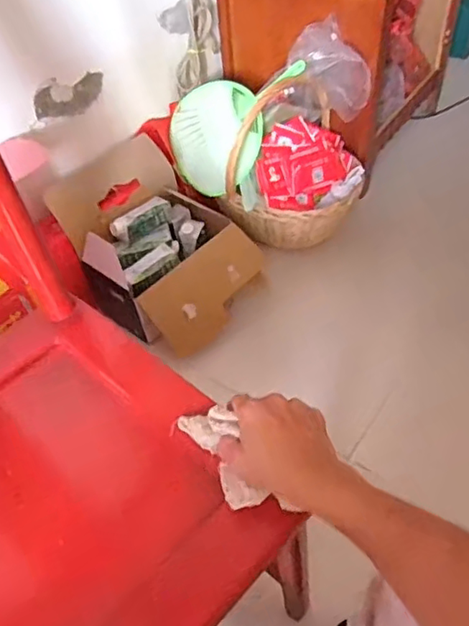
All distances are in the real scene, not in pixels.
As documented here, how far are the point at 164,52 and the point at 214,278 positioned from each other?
1.787ft

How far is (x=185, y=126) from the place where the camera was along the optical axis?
1342 mm

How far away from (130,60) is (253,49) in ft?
1.02

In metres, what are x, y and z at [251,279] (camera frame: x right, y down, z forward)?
(0.036, -0.073, 1.216)

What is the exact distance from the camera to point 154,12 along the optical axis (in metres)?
1.23

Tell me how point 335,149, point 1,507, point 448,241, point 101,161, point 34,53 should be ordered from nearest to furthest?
point 1,507 → point 34,53 → point 101,161 → point 335,149 → point 448,241

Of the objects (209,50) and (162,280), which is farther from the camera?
(209,50)

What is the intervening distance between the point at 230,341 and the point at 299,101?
21.83 inches

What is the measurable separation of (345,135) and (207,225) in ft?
1.36

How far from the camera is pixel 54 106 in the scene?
1.11 meters

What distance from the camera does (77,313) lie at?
0.71 metres

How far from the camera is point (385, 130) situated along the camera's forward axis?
5.040 ft

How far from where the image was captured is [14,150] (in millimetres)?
1031

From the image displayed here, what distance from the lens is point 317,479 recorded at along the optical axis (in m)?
0.44

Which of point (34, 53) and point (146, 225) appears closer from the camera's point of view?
point (34, 53)

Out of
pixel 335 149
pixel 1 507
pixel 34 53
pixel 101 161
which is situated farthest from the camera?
pixel 335 149

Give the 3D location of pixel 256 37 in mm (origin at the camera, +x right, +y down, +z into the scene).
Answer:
(53, -645, 1327)

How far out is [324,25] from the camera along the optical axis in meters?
1.18

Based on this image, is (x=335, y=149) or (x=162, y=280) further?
(x=335, y=149)

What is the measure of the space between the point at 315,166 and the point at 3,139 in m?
0.62

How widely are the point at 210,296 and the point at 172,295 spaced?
0.09m

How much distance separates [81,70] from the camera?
1.14 meters

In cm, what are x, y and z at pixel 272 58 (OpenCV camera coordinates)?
(9.0, -59.9, 133.5)
